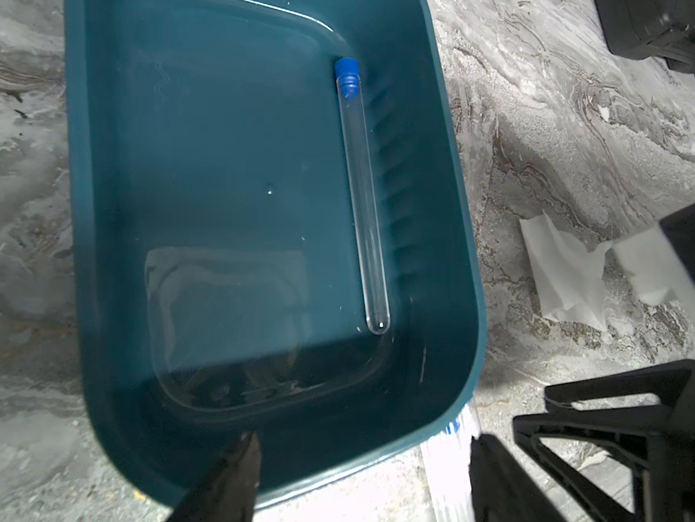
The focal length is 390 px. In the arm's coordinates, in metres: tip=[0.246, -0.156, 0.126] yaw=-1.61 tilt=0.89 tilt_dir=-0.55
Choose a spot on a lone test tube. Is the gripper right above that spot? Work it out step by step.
Lone test tube: pixel (362, 199)
Going straight down, the gripper lands at: (247, 413)
Gap right in the image: about 0.063 m
Gap up in the image: about 0.115 m
Image right, in the arm's axes = (cos(yaw), sin(yaw)) = (cos(-1.61), sin(-1.61)) = (-0.039, -0.999)
Image up, in the arm's axes = (-sin(yaw), cos(yaw)) = (0.999, -0.039)
Move = gap right * image right + gap up * image up = 0.063 * (-0.039, -0.999) + 0.115 * (0.999, -0.039) = (0.112, -0.067) m
New position = tip + move = (0.246, -0.156) + (0.112, -0.067) = (0.358, -0.223) m
Distance to move = sqrt(0.112^2 + (-0.067)^2) = 0.131 m
Lined up (within 0.02 m)? 0.131 >= 0.02, so no
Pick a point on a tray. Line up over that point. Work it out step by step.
Tray: pixel (75, 152)
Going straight down, the gripper lands at: (247, 413)
Gap right in the image: about -0.075 m
Gap up in the image: about 0.081 m
Image right, in the arm's axes = (cos(yaw), sin(yaw)) = (cos(-1.61), sin(-1.61)) = (-0.039, -0.999)
Image up, in the arm's axes = (-sin(yaw), cos(yaw)) = (0.999, -0.039)
Move = gap right * image right + gap up * image up = -0.075 * (-0.039, -0.999) + 0.081 * (0.999, -0.039) = (0.084, 0.072) m
New position = tip + move = (0.246, -0.156) + (0.084, 0.072) = (0.330, -0.084) m
Distance to move = sqrt(0.084^2 + 0.072^2) = 0.111 m
Lined up already (within 0.02 m)? 0.111 >= 0.02, so no
